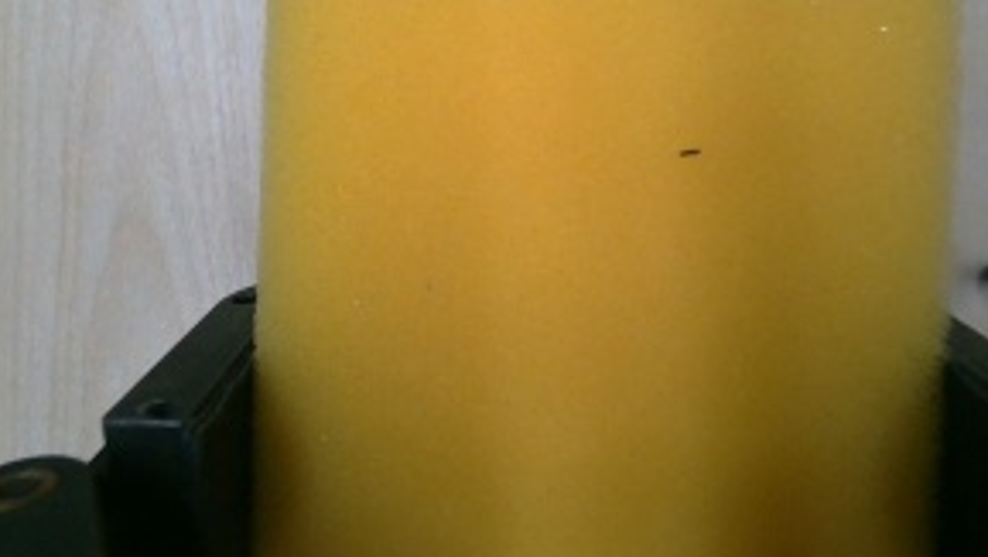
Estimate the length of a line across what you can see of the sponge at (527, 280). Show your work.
Physical size ≈ 7.0 cm
Edges: (262, 272), (942, 295)
Size in the image = √((942 - 262)² + (295 - 272)²) = 680 px
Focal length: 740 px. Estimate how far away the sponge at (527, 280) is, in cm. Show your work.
Distance from the camera = focal length · physical size / size in the image = 740 · 7.0 / 680 = 7.6 cm
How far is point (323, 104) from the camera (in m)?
0.071
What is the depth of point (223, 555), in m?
0.071
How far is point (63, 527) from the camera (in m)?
0.058
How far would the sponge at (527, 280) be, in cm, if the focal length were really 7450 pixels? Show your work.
Distance from the camera = focal length · physical size / size in the image = 7450 · 7.0 / 680 = 76.7 cm
